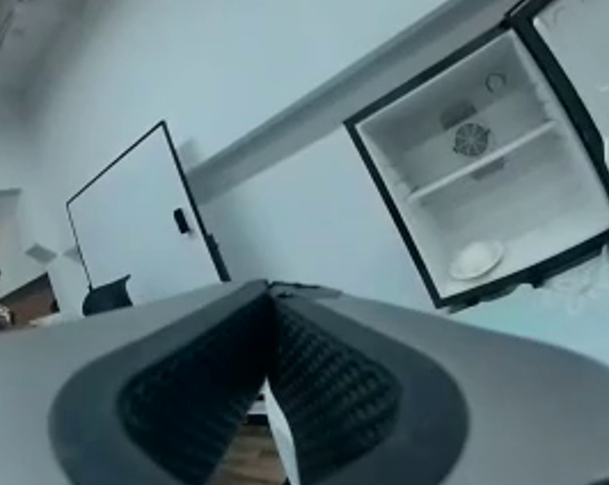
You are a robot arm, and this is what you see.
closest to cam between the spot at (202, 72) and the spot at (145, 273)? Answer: The spot at (202, 72)
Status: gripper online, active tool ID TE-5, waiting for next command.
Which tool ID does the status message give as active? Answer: TE-5
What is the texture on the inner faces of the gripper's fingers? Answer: Dark, bumpy grid-like texture
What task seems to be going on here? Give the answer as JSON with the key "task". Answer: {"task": "putting something into or taking something out of an open fridge or freezer"}
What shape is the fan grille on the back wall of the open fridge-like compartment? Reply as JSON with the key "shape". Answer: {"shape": "round"}
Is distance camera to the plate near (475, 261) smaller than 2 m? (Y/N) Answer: Y
